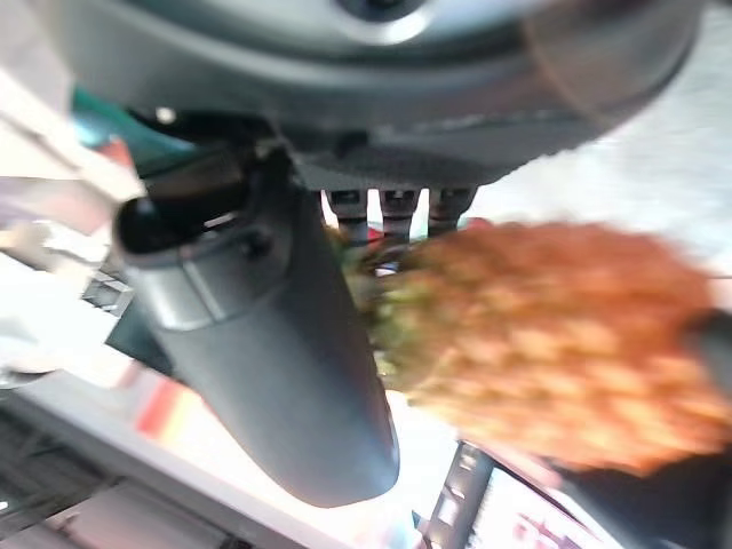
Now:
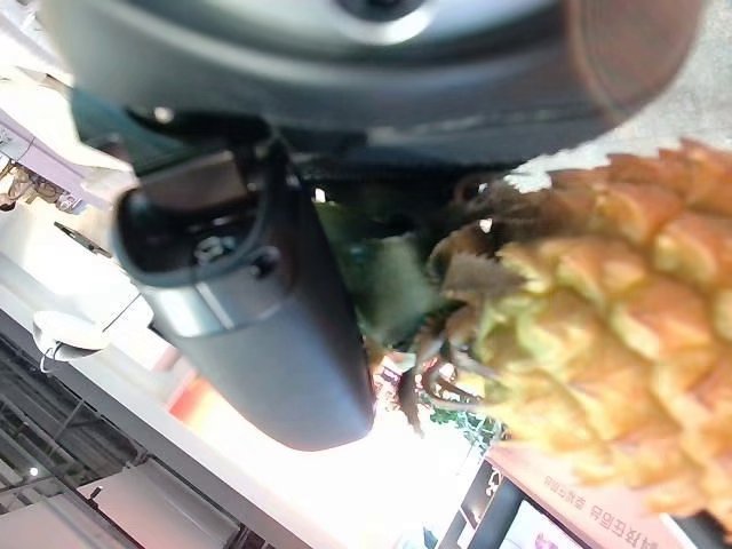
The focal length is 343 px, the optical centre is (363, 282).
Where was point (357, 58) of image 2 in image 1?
on the gripper
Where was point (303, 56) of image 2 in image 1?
on the gripper
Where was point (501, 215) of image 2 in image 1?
moved
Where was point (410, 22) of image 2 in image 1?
on the gripper
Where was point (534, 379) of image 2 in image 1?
moved
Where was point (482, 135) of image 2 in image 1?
on the gripper
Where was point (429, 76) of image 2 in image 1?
on the gripper
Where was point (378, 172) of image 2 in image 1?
on the gripper
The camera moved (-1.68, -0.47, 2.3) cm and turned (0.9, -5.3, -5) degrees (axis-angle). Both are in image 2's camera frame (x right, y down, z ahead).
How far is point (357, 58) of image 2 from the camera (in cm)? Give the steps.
Match in image 1: it moves with the camera, so can't triangulate
Depth: about 4.3 cm
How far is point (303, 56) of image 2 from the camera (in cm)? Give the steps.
Match in image 1: it moves with the camera, so can't triangulate
Depth: about 4.3 cm
